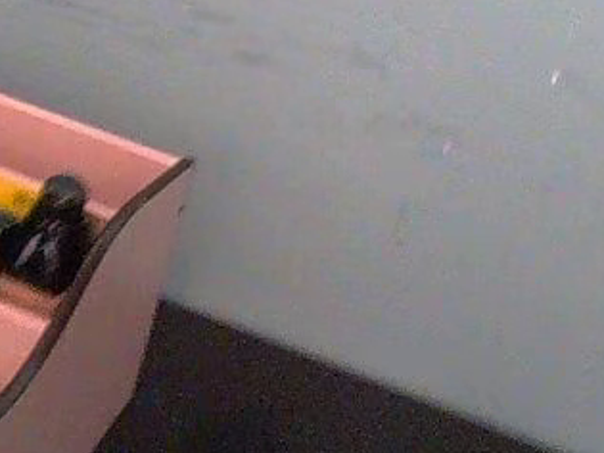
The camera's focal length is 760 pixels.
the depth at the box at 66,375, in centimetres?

Approximately 26.2 cm

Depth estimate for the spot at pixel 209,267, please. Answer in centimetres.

Approximately 49.6 cm

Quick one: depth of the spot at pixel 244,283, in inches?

Approximately 19.5 in

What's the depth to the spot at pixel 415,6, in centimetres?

Approximately 42.5 cm

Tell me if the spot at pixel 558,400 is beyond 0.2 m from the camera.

Yep

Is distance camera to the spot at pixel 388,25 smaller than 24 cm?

Nope

